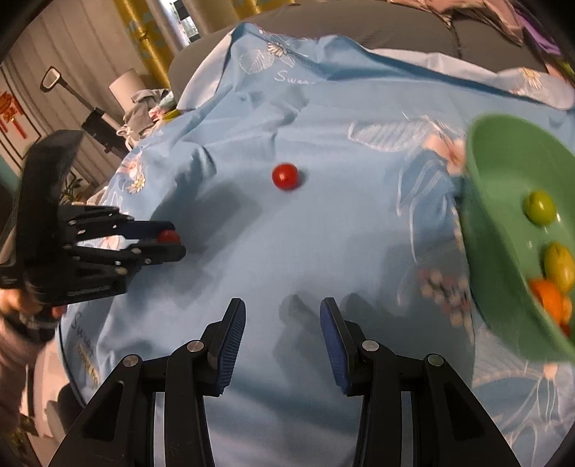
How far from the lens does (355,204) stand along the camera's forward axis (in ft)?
0.621

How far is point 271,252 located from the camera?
0.188 metres

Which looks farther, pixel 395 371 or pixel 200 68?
pixel 200 68

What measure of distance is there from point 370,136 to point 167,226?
0.226 meters

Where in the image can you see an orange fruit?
(549, 298)

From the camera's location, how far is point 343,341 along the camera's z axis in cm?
8.2

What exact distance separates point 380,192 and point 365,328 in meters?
0.119

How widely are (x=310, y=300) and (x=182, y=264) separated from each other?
134mm

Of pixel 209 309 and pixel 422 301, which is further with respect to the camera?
pixel 209 309

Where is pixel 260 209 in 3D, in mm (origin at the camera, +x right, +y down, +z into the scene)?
(-27, -24, 220)

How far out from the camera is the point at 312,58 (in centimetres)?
34.9

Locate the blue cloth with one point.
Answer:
(322, 232)

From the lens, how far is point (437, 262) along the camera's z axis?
117 mm

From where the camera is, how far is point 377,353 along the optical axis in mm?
72

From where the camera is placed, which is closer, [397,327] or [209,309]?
[397,327]

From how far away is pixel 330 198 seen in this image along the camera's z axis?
0.663ft

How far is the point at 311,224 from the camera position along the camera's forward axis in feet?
0.629

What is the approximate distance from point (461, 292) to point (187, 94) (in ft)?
2.246

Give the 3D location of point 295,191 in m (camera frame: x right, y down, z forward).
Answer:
(0.008, -0.042, 0.220)
